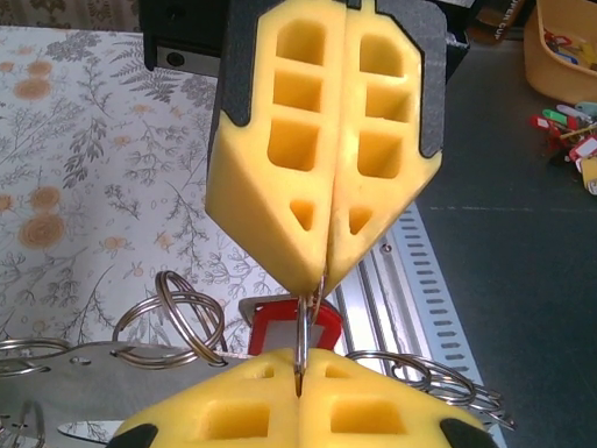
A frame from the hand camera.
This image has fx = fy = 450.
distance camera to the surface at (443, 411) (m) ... 0.068
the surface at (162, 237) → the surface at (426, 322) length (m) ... 0.264
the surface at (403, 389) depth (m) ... 0.074
